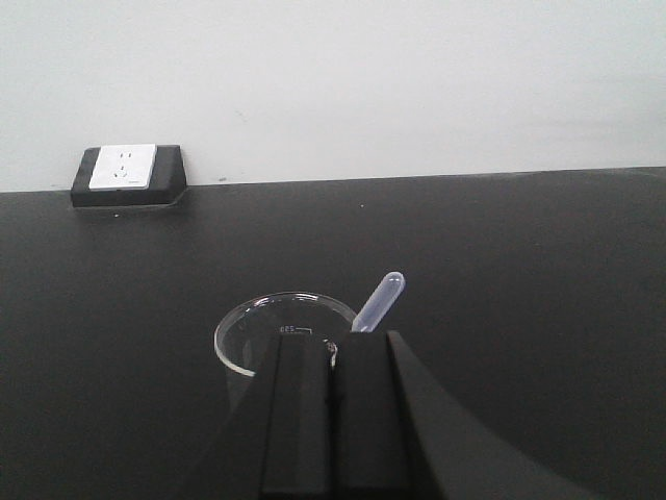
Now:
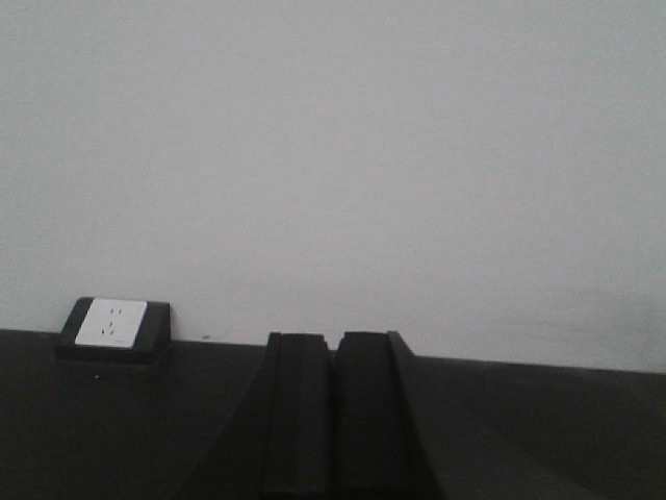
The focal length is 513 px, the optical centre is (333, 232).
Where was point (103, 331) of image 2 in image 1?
[116, 175]
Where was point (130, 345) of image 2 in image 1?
[145, 184]
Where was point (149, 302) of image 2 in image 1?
[158, 145]
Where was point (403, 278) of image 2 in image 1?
[421, 89]
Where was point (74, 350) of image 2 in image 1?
[90, 194]
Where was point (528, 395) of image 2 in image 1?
[562, 189]
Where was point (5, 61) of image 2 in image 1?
out of view
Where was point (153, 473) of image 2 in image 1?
[181, 273]
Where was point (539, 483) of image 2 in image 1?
on the gripper
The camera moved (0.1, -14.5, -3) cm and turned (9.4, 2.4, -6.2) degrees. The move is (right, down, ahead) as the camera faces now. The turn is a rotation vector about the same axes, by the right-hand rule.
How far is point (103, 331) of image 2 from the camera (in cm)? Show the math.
Same point in image 1: (116, 175)
Lens distortion: small
Without the rotation = (116, 175) rotated by (-9.4, -2.4, 6.2) degrees = (95, 234)
Parallax in y = 234 − 331 = -97 px
Pixels from centre = 234 − 232 = 2 px
Depth = (focal length × move down − pixels from centre × move ahead) / parallax = (513 × (-14.5) − 2 × (-3)) / (-97) = (-7438.5 − (-6)) / (-97) = -7432.5 / (-97) = 76.6 cm
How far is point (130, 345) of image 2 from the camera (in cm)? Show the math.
Same point in image 1: (145, 184)
Lens distortion: small
Without the rotation = (145, 184) rotated by (-9.4, -2.4, 6.2) degrees = (123, 247)
Parallax in y = 247 − 345 = -98 px
Pixels from centre = 247 − 232 = 15 px
Depth = (focal length × move down − pixels from centre × move ahead) / parallax = (513 × (-14.5) − 15 × (-3)) / (-98) = (-7438.5 − (-45)) / (-98) = -7393.5 / (-98) = 75.4 cm
